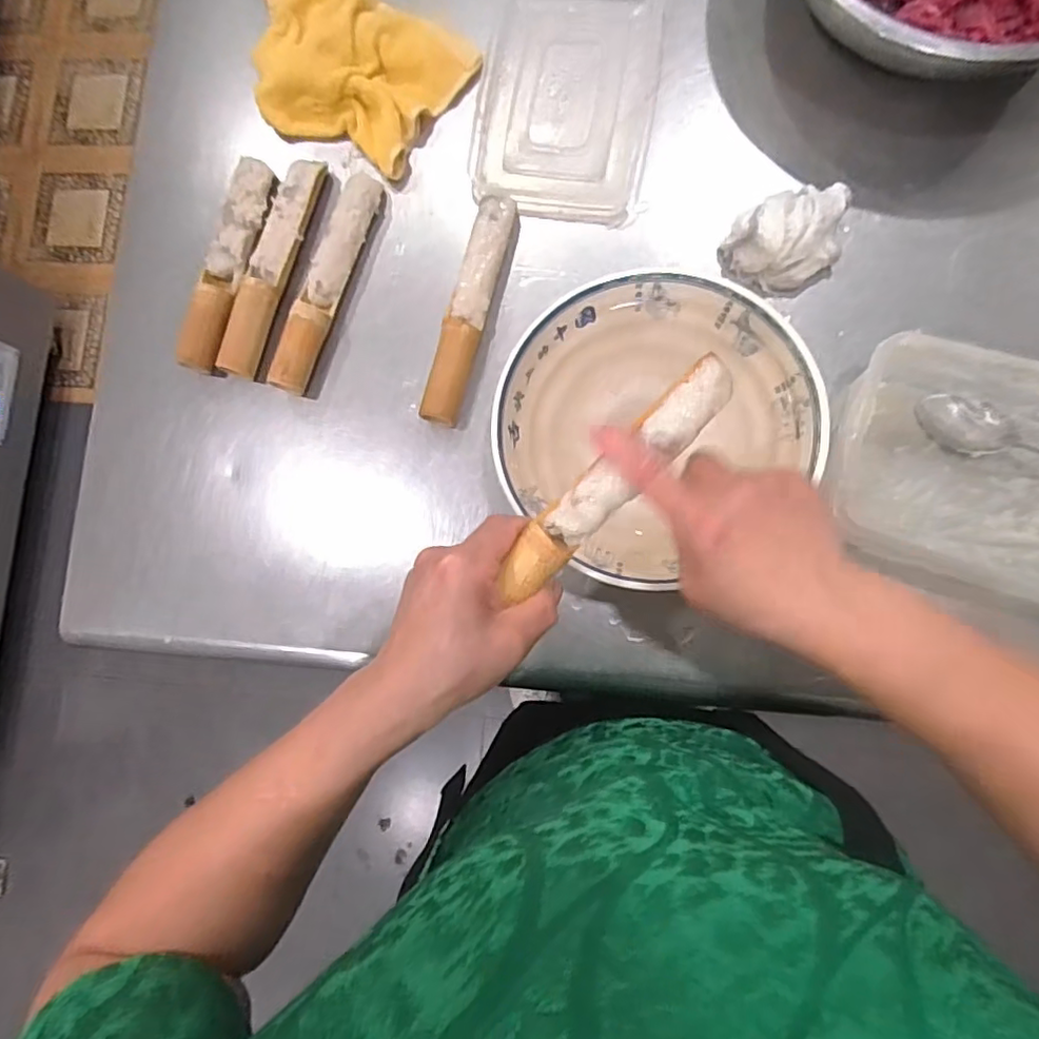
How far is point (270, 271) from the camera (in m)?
0.54
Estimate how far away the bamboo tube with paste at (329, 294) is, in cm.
54.5
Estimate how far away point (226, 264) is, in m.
0.54
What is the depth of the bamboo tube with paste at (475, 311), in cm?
53.1
